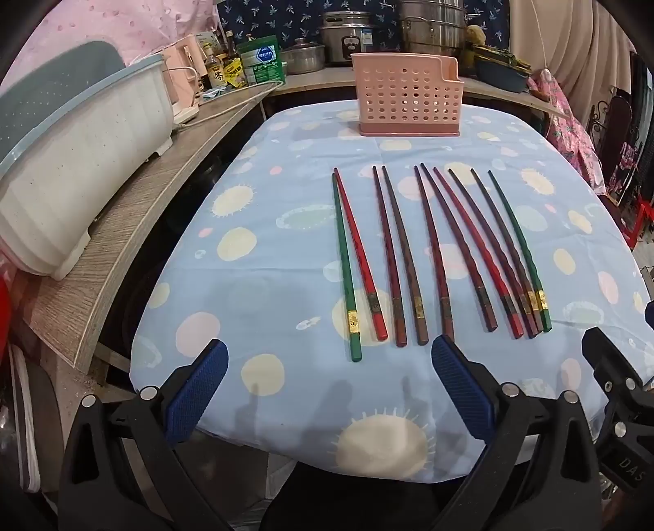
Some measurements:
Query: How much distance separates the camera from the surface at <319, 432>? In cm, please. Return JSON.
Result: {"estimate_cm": 14.5}
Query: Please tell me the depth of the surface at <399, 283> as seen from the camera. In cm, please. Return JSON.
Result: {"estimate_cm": 20.7}
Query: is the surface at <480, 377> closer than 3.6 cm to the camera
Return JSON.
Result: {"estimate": false}
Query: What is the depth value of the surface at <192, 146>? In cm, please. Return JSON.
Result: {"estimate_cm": 33.8}
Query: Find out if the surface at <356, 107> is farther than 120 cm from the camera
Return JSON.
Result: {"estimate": false}
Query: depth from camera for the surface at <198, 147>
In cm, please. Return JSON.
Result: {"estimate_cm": 32.9}
